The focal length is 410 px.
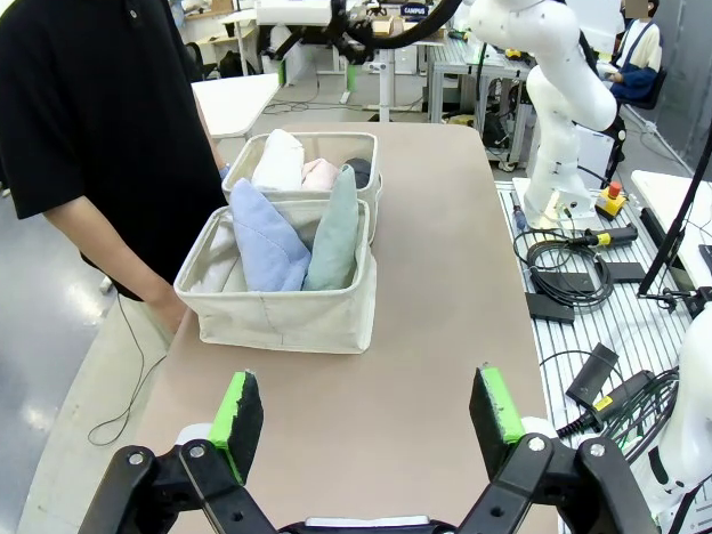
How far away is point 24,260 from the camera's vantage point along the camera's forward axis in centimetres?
226.2

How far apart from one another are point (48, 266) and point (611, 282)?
2954mm

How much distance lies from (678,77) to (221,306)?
413.8cm

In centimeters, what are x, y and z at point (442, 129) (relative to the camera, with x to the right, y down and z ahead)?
(25.1, -40.1, 114.5)

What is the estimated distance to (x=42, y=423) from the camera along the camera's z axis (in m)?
1.414

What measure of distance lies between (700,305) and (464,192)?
656mm

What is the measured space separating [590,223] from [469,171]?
1.266 ft

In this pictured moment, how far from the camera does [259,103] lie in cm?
138.1

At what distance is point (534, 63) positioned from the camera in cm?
207.8

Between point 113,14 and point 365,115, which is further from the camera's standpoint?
point 365,115

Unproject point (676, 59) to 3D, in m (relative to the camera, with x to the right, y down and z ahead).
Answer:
(2.907, -1.890, 2.589)

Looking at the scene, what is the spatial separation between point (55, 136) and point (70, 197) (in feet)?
0.329

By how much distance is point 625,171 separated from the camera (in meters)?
2.673

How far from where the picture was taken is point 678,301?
0.809 m

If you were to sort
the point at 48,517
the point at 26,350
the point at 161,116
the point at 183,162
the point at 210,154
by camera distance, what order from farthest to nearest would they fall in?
the point at 26,350, the point at 48,517, the point at 210,154, the point at 183,162, the point at 161,116

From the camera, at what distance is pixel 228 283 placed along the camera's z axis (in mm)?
728

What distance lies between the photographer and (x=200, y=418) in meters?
0.547

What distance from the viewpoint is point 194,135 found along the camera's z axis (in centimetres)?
73.5

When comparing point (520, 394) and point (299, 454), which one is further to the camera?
point (520, 394)

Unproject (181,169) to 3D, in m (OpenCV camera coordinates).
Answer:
(-0.330, -0.185, 0.723)

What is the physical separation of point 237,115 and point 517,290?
3.534 ft

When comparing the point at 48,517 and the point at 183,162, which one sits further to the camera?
the point at 48,517

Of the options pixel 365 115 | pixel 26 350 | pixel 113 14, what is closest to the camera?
pixel 113 14
